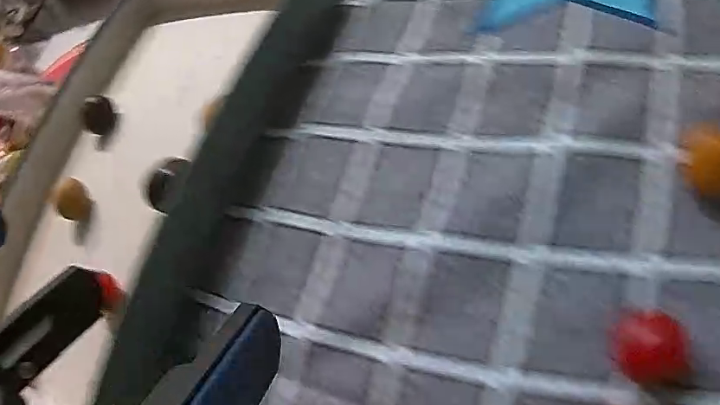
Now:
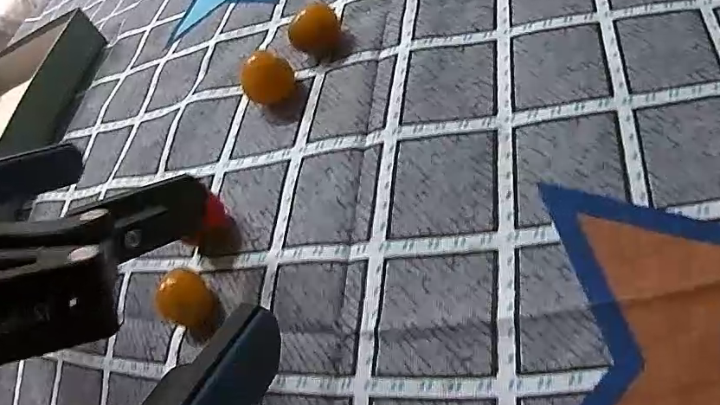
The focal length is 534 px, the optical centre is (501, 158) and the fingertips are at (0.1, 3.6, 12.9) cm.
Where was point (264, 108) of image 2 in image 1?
[701, 196]
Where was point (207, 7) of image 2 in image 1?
out of view
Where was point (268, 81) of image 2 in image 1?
out of view
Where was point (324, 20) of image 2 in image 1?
out of view
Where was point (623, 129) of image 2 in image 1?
out of view
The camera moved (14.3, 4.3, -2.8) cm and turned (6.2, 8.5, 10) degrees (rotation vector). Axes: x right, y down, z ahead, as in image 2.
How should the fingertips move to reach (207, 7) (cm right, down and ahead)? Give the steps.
Same point in image 1: out of view, so can't triangulate
Depth by eye ≈ 27.5 cm
Right of the camera ≈ -17.6 cm
Down from the camera ≈ -9.0 cm
From the fingertips = (right, down, depth) - fingertips = (-17.6, -9.0, 27.5) - (0.1, 3.6, 12.9) = (-17.7, -12.6, 14.6) cm
Between the fingers? no
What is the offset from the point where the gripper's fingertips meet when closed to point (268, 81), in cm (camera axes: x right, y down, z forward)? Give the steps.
Same point in image 1: out of view, so can't triangulate
Depth by eye ≈ 19.7 cm
Right of the camera ≈ -9.3 cm
Down from the camera ≈ -3.1 cm
From the fingertips = (right, down, depth) - fingertips = (-9.3, -3.1, 19.7) - (0.1, 3.6, 12.9) = (-9.4, -6.7, 6.8) cm
Between the fingers? no
